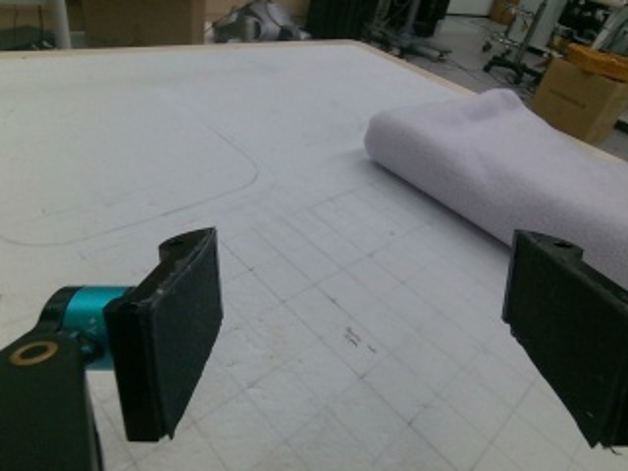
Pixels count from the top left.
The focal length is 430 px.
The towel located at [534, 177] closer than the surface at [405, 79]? yes
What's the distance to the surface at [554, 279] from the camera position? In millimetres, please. 81 mm
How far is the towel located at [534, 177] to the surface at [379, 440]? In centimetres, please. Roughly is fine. 18 cm
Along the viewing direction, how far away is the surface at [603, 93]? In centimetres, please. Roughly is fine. 228 cm
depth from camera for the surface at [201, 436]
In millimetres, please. 137 mm
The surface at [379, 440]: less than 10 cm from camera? no
